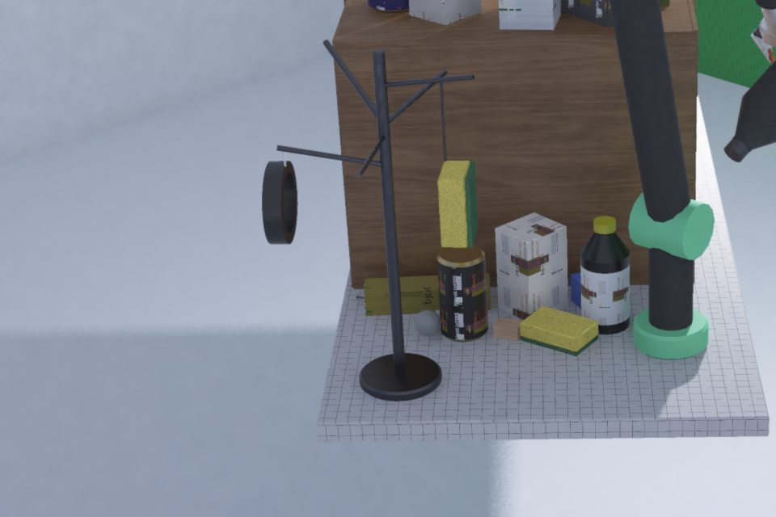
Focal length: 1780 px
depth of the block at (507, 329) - 2.45 m
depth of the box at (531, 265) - 2.46 m
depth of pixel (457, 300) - 2.42 m
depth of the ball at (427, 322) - 2.46 m
